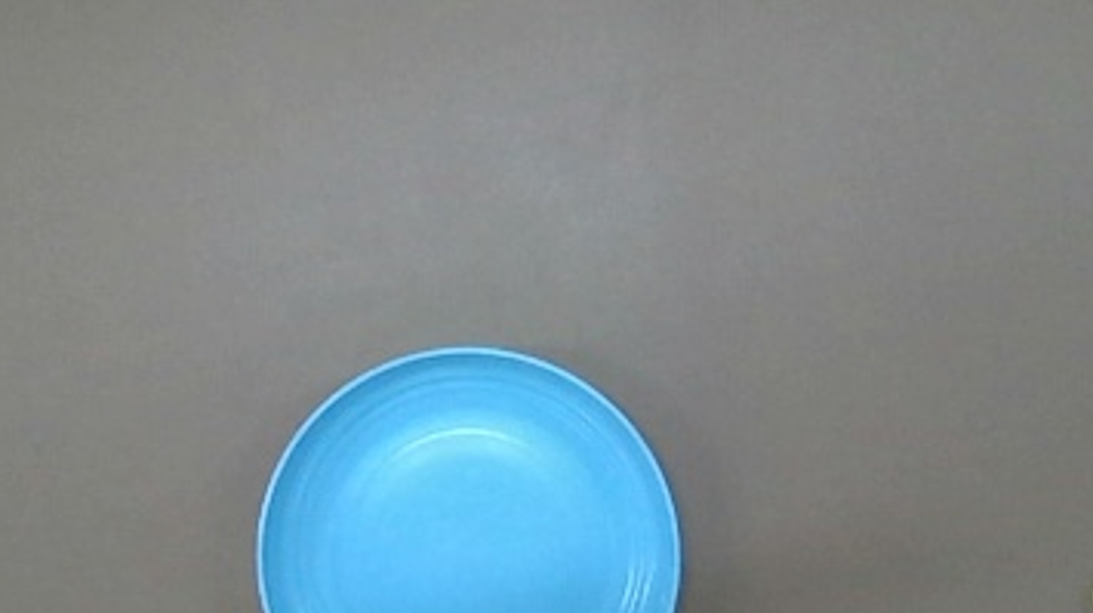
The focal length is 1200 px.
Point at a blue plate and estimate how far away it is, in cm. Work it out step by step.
Location: (466, 531)
Endpoints: (260, 557), (678, 557)
Span in pixels = 678 - 260 = 418 px
True span ≈ 19.6 cm
Depth = focal length · true span / span in pixels = 1200 · 19.6 / 418 = 56.3 cm
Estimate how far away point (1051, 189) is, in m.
0.563
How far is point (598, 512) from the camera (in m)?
0.568
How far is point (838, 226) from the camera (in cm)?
56.8
